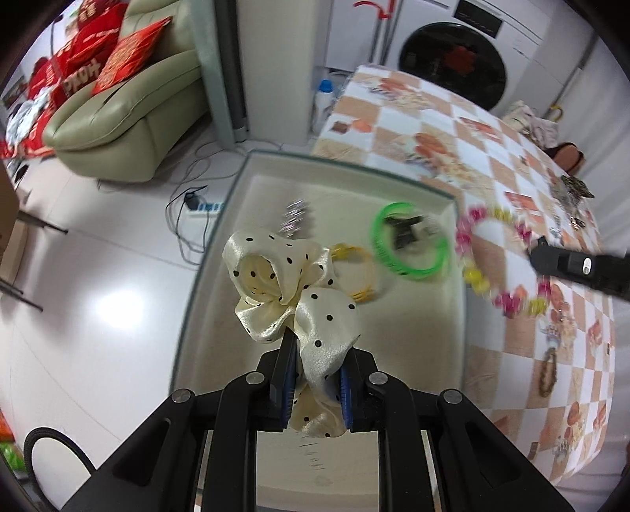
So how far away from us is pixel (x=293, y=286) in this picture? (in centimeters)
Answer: around 9.6 cm
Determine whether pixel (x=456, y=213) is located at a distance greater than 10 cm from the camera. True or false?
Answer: true
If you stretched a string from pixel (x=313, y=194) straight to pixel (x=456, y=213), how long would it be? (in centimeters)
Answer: around 14.4 cm
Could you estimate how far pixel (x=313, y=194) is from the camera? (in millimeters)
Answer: around 230 mm
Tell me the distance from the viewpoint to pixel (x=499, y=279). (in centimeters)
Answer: around 22.2 cm
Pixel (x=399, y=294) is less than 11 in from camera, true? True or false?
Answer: true
